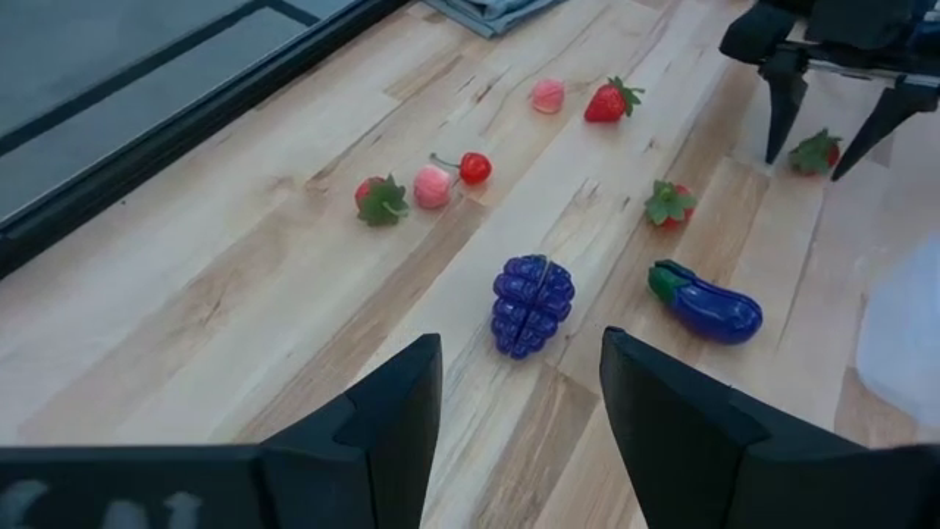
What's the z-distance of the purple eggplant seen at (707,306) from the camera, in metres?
approx. 0.303 metres
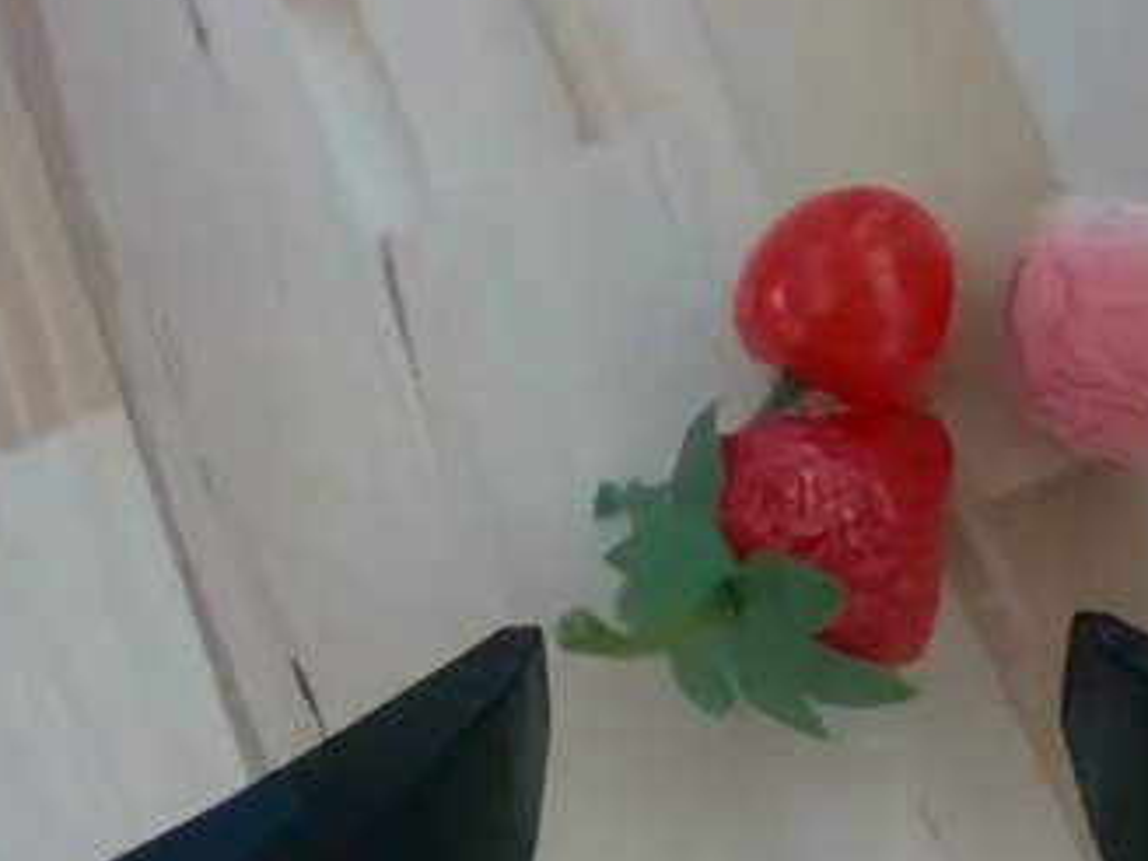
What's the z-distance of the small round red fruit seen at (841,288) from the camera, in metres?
approx. 0.121 metres
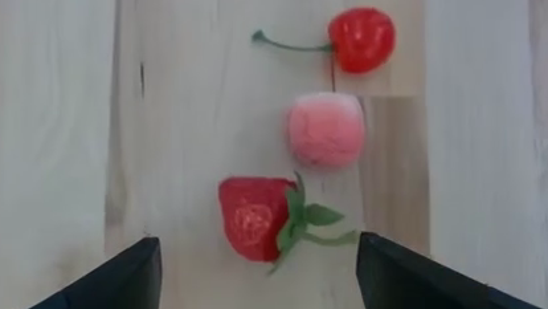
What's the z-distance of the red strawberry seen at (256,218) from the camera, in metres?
approx. 0.145 metres
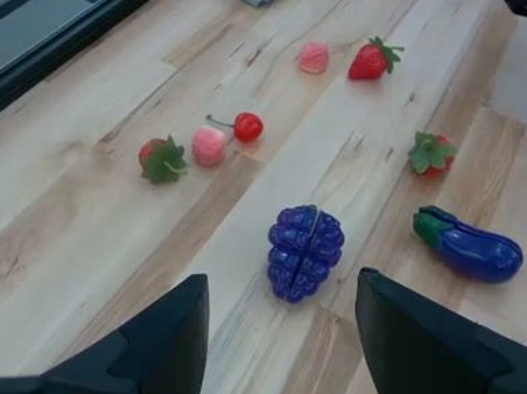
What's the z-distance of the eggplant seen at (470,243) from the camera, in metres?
approx. 0.301 metres
